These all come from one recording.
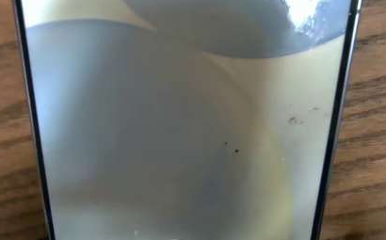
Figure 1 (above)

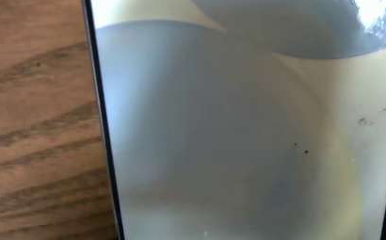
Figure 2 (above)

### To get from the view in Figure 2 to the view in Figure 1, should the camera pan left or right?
Right.

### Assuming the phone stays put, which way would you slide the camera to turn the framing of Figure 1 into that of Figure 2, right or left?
Left.

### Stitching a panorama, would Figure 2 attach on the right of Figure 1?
No.

